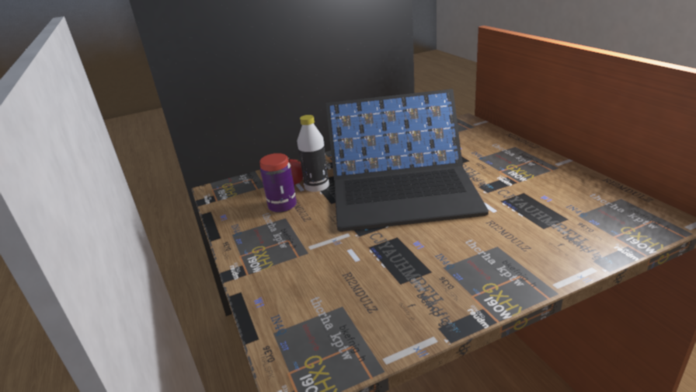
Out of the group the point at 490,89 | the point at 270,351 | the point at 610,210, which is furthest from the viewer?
the point at 490,89

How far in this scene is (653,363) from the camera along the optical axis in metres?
1.119

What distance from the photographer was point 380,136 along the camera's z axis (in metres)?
1.142

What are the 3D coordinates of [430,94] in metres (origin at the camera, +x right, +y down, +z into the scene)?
(0.202, -0.248, 1.150)

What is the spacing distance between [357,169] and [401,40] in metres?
0.712

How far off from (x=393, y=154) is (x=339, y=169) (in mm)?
136

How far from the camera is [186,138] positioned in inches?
58.21

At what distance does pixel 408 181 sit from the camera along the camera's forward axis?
109.1cm

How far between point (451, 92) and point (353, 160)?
29.3cm

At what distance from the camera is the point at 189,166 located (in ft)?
4.993

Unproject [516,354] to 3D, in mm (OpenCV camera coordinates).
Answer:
(557, 521, 1551)

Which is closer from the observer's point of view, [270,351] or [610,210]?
[270,351]

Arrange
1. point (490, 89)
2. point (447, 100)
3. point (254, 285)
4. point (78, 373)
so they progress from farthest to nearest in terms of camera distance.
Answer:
point (490, 89)
point (447, 100)
point (254, 285)
point (78, 373)

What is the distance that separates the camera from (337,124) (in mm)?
1146

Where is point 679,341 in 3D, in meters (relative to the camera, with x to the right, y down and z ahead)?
(0.730, 0.319, 1.037)

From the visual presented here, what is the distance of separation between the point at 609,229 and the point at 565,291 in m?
0.213

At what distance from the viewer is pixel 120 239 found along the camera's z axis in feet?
2.635

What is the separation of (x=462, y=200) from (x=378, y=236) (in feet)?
0.674

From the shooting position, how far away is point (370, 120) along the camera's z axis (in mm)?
1146

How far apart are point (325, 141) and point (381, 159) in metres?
0.582

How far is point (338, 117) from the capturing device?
3.765 ft

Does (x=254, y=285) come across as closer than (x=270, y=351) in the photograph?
No

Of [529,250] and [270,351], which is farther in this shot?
[529,250]
